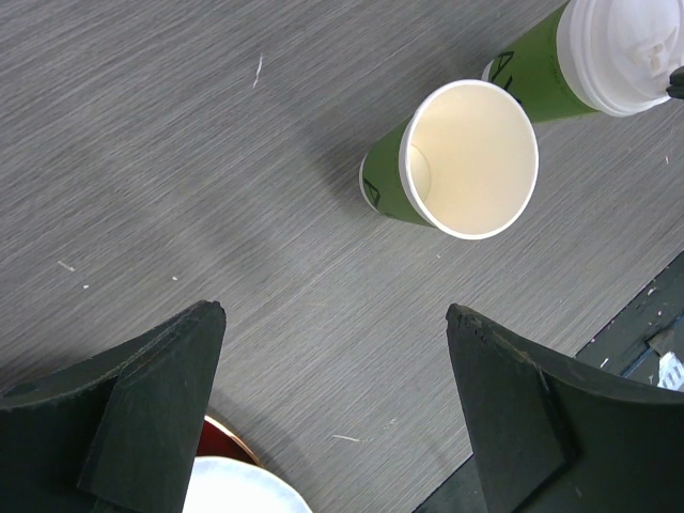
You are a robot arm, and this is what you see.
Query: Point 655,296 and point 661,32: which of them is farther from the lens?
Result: point 655,296
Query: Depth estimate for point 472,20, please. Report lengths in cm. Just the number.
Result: 35.0
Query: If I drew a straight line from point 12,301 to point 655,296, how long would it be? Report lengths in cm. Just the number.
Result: 57.3
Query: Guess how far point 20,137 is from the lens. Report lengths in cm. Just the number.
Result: 25.9
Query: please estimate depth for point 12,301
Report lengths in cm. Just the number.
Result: 26.4
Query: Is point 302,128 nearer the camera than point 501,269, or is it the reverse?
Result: point 302,128
